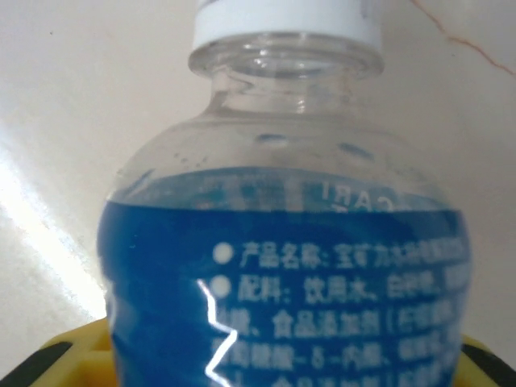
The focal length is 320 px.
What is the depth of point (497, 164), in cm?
10.3
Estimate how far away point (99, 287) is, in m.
0.107
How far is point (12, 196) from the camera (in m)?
0.101
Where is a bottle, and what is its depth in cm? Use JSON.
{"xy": [284, 247], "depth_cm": 5.0}
